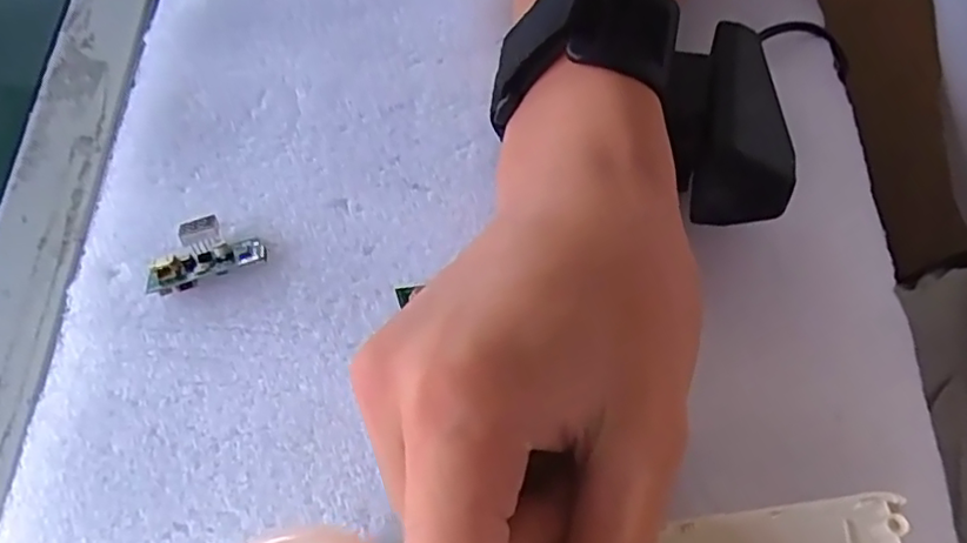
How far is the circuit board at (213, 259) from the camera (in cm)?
23.5
